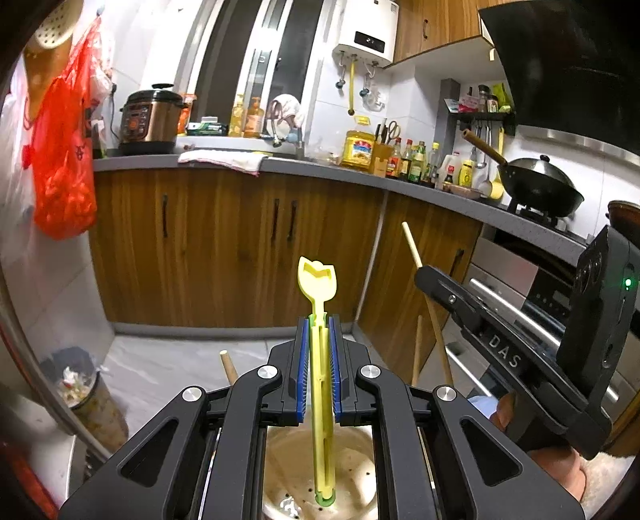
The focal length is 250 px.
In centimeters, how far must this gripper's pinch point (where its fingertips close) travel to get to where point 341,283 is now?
95.6

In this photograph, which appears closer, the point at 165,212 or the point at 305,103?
the point at 165,212

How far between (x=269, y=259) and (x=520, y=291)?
83.3cm

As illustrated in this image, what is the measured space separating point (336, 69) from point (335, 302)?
1345 mm

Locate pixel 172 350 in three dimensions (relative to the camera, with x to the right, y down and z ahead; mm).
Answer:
(-654, 380, 901)

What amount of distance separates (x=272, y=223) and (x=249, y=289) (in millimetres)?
289

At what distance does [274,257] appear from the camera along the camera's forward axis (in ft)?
3.07

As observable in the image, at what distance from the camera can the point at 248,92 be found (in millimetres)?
1196

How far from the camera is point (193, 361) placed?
887 mm

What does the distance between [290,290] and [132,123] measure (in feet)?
3.11

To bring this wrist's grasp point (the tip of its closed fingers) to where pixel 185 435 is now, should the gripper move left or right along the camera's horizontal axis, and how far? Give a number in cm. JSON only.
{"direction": "left", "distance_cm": 3.6}

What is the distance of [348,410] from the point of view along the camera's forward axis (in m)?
0.07

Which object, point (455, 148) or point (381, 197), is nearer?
point (381, 197)

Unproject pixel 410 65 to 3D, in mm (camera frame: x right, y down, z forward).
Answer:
(533, -1177, 1024)

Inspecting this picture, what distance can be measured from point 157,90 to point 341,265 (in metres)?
1.09

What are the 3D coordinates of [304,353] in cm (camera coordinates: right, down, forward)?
(-0.6, 3.5, 9.2)

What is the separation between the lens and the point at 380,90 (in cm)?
125.0

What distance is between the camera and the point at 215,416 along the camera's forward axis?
6.3 cm

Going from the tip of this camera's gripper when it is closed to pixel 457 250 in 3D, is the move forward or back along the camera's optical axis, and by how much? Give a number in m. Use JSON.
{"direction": "forward", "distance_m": 0.491}

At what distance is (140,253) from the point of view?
2.465 ft

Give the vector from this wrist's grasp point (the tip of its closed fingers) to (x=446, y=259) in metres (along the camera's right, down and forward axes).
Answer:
(0.376, -0.048, 0.535)

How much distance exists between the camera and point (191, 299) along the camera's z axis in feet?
2.94

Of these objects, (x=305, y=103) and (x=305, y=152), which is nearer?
(x=305, y=152)

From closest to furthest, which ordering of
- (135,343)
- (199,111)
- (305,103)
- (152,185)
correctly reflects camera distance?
(152,185), (135,343), (199,111), (305,103)

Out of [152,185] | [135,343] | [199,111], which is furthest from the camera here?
[199,111]

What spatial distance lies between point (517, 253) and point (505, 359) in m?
0.59

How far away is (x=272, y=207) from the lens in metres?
0.85
